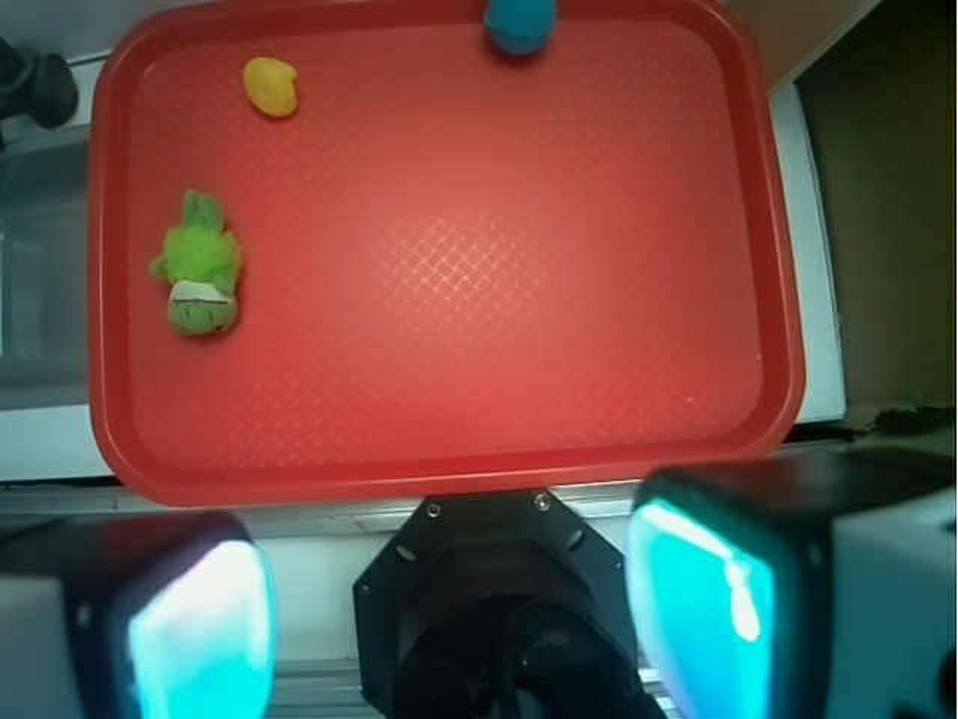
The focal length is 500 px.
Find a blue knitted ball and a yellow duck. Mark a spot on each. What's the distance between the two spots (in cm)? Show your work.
Blue knitted ball: at (521, 23), depth ≈ 26.7 cm
Yellow duck: at (271, 86), depth ≈ 27.3 cm
Offset across the image ≈ 14.6 cm
Depth offset = 27.3 − 26.7 = 0.6 cm
Total distance = √(offset across the image² + depth offset²) = √(14.6² + 0.6²) = 14.6 cm
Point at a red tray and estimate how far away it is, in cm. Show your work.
Pixel: (494, 270)
Edges: (92, 259), (784, 226)
Size in pixels = √((784 − 92)² + (259 − 226)²) = 693 px
Real size ≈ 40.5 cm
Depth = focal length × real size / size in pixels = 500 × 40.5 / 693 = 29.2 cm
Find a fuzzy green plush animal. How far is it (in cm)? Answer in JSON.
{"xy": [199, 279], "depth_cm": 25.5}
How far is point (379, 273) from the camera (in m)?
0.286
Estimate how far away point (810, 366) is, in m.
0.292
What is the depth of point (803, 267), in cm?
29.5
